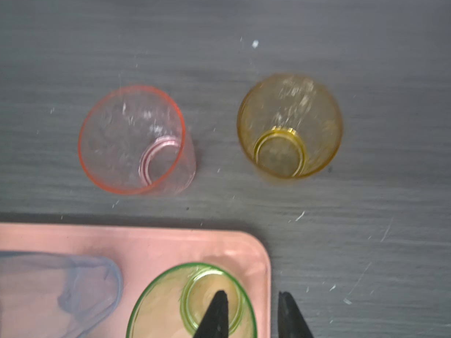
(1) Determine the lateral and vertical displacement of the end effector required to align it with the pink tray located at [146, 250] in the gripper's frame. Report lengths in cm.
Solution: It's 11.0 cm left and 10.2 cm down.
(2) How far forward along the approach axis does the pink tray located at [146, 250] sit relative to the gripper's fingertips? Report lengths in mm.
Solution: Estimated 129 mm.
